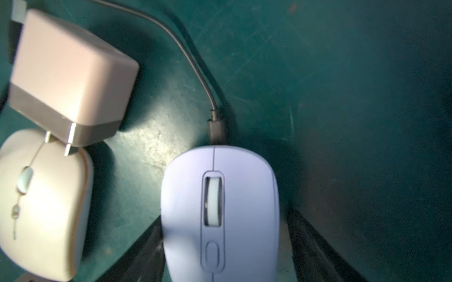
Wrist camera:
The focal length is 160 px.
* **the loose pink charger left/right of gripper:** left
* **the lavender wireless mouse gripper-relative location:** 0.3 centimeters left, then 2.9 centimeters up, then 1.3 centimeters back
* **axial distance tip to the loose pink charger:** 0.9 centimeters
